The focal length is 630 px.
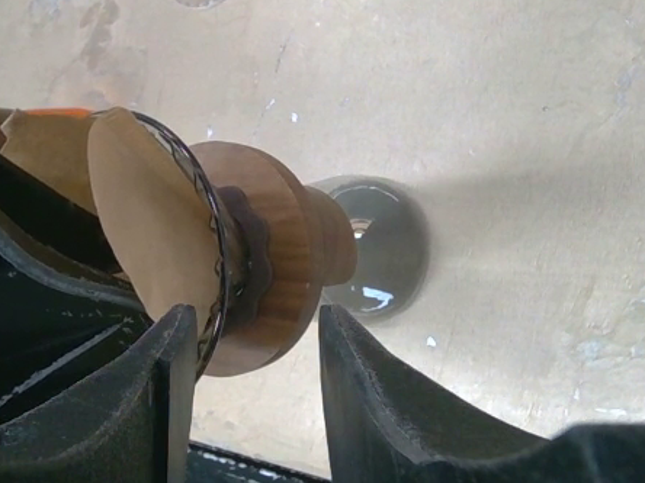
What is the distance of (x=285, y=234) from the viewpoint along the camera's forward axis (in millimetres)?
245

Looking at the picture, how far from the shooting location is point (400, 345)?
1.234 feet

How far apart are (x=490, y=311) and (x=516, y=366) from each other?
32mm

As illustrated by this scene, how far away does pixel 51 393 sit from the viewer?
0.177 metres

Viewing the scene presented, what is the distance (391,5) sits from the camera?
37.8cm

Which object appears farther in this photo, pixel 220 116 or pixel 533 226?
pixel 220 116

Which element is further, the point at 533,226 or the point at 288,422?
the point at 288,422

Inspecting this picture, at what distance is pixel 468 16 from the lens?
0.355 m

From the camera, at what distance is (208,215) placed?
0.199 meters

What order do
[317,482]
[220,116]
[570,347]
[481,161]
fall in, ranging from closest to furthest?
[570,347] < [481,161] < [317,482] < [220,116]

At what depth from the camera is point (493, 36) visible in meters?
0.348

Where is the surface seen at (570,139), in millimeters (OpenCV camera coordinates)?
(123, -51, 330)

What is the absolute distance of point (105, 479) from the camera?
0.063 metres

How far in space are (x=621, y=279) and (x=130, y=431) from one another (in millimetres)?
294

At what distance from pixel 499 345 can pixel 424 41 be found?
17.5cm

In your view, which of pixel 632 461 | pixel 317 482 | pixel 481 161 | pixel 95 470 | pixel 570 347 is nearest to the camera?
pixel 632 461

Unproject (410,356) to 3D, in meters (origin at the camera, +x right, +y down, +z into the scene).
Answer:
(0.050, 0.067, 0.373)

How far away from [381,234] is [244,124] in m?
0.128

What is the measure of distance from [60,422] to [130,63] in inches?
18.05

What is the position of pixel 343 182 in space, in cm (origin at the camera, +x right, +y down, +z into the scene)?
(1.2, -3.7, 39.4)

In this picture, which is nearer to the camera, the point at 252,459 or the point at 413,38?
the point at 413,38

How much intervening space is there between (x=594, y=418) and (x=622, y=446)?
1.057ft

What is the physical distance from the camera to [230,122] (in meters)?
0.438
